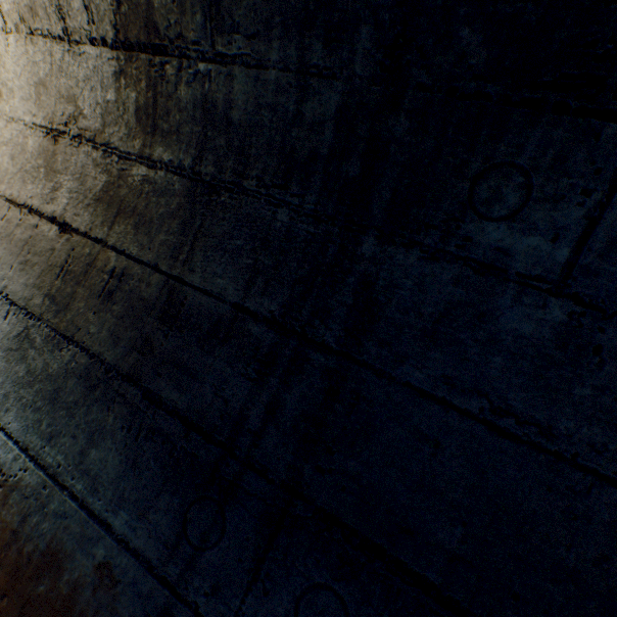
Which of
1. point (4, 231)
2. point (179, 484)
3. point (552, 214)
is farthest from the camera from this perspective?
point (4, 231)

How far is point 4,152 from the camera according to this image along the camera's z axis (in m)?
1.43

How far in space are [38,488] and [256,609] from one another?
2.34ft

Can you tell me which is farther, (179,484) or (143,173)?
(143,173)

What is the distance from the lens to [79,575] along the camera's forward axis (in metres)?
0.83

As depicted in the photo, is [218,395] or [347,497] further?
[218,395]

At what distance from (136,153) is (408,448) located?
1242 millimetres

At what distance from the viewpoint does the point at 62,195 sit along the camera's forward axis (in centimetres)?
126

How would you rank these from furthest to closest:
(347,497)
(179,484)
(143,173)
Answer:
(143,173) > (179,484) > (347,497)

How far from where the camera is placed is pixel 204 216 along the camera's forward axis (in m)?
1.02

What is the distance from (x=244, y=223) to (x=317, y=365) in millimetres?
469

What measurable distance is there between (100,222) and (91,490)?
87cm

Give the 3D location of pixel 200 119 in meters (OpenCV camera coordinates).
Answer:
(-0.33, -0.58, 0.99)

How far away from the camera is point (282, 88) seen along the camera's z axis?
85 centimetres

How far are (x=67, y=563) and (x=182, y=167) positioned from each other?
116 centimetres

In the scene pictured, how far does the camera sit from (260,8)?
79 centimetres

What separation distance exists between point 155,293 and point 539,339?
104cm

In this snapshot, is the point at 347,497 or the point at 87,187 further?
the point at 87,187

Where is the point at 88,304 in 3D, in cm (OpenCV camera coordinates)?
(-74, -1, 110)

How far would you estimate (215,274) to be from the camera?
982 millimetres

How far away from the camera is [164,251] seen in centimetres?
106

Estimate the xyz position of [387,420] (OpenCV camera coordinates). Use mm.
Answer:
(183, 260, 759)

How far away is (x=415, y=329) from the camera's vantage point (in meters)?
0.78
